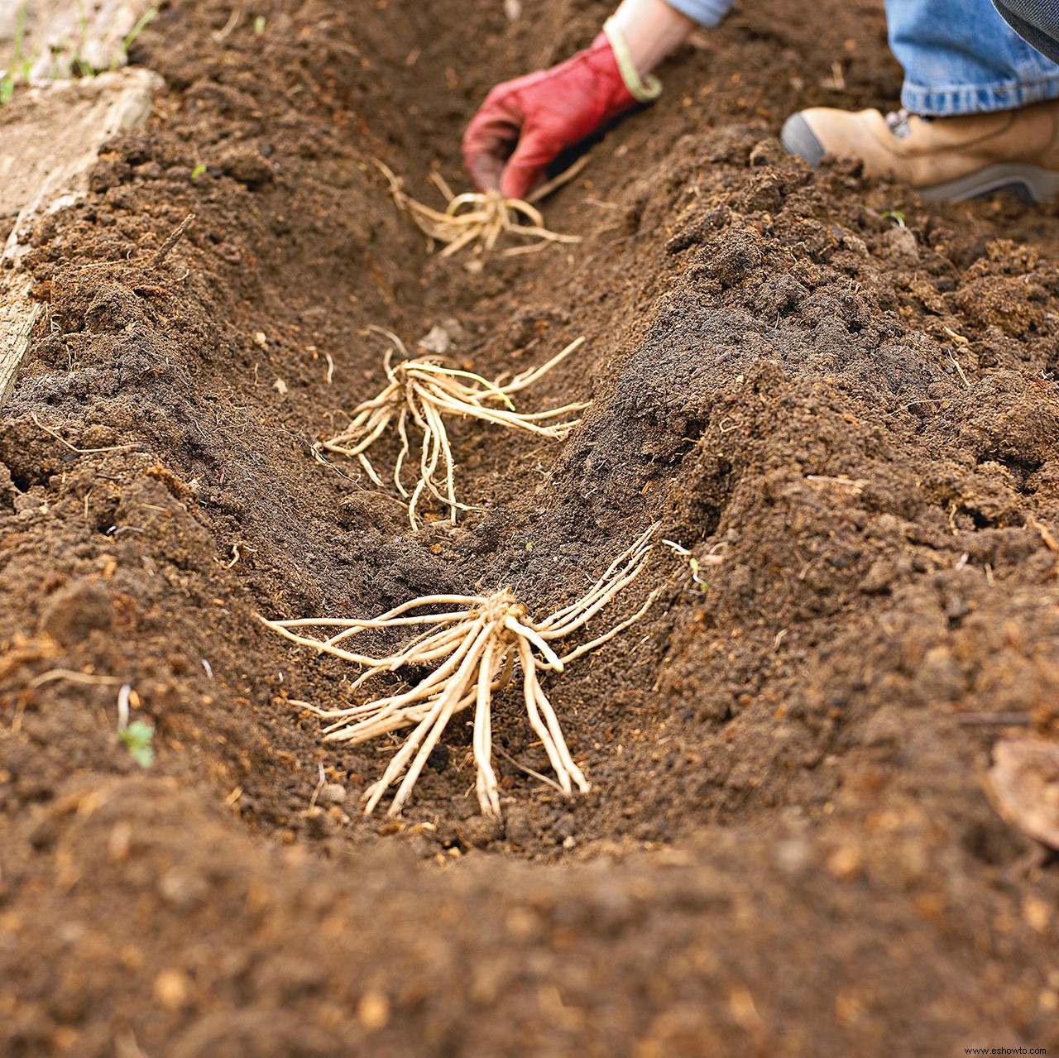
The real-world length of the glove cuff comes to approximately 0.3 feet.
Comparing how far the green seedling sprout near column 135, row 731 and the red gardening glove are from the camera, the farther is the red gardening glove.
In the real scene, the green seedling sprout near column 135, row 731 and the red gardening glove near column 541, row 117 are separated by 2.9 feet, point to point.
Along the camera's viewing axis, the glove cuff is 5.0 feet out.
